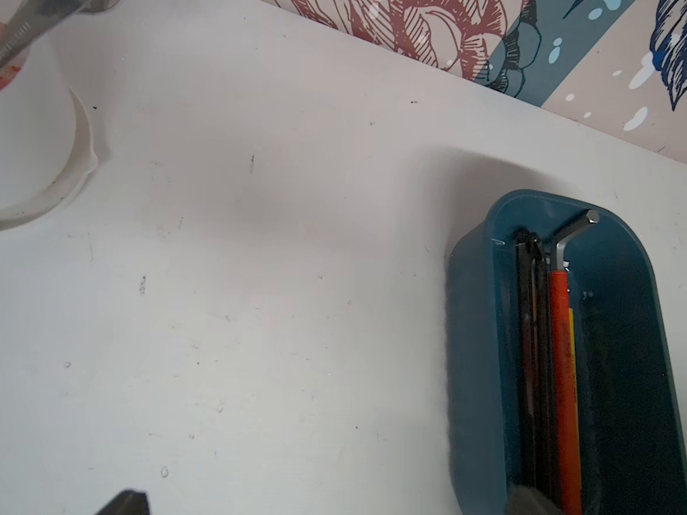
Query: The spot at column 562, row 431 or the spot at column 616, row 139: which one is farther away from the camera? Answer in a sentence.
Result: Looking at the spot at column 562, row 431 and the spot at column 616, row 139, the one further back is the spot at column 616, row 139.
Query: Give an estimate of the distance between the spot at column 205, row 356 and the spot at column 616, row 139. Answer in a sentence.
Result: The real-world distance between the spot at column 205, row 356 and the spot at column 616, row 139 is approximately 0.499 m.
Query: The spot at column 679, row 324 is how far from the camera? Answer in a sentence.
Result: The distance between the lens and the spot at column 679, row 324 is 0.418 m.
Query: camera to the spot at column 205, row 356 distance pls
Answer in a sentence.
Result: The estimated depth of the spot at column 205, row 356 from the camera is 0.252 m.
Query: what is distance of the spot at column 399, row 182 to the camera
Answer in a sentence.
Result: The spot at column 399, row 182 lies at roughly 0.348 m from the camera.
